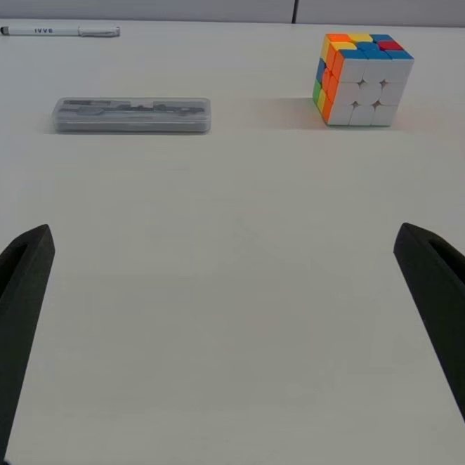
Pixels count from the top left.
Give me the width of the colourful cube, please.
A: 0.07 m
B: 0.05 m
A
